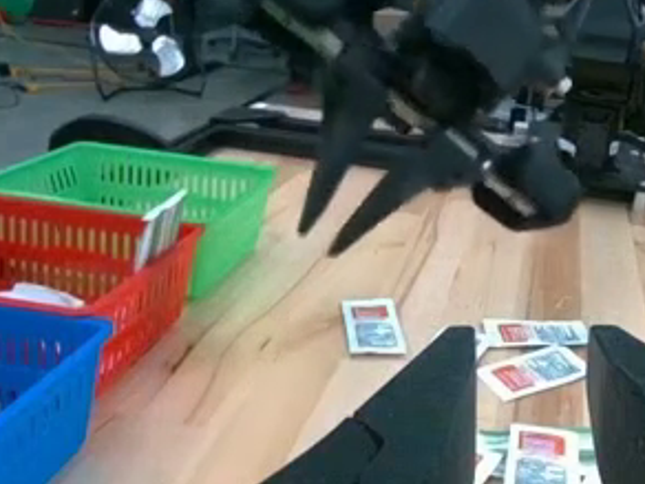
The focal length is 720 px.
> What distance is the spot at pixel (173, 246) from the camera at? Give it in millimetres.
403 mm
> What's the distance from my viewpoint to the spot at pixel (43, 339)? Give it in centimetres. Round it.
33 cm
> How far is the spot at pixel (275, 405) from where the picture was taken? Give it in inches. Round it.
14 in
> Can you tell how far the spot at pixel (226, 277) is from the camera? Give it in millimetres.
486 mm
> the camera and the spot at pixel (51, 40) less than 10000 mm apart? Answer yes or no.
yes
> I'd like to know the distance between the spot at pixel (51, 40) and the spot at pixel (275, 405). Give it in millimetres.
5178 mm
